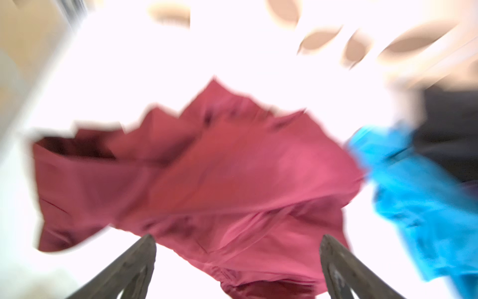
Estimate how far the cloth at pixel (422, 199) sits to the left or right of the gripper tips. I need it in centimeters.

The sideways correction needed to align the end effector with the cloth at pixel (422, 199) is 35.6 centimeters right.

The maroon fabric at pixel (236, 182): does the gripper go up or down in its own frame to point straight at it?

In the gripper frame, pointing straight at the maroon fabric at pixel (236, 182) requires the gripper to move down.

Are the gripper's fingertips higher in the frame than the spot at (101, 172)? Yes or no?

No.

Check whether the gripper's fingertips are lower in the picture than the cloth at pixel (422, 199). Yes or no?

Yes.

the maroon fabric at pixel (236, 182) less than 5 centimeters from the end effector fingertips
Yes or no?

No

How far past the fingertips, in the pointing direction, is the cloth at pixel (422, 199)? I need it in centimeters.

Looking down the gripper's axis, the fingertips are behind the cloth at pixel (422, 199) by 17.8 centimeters.

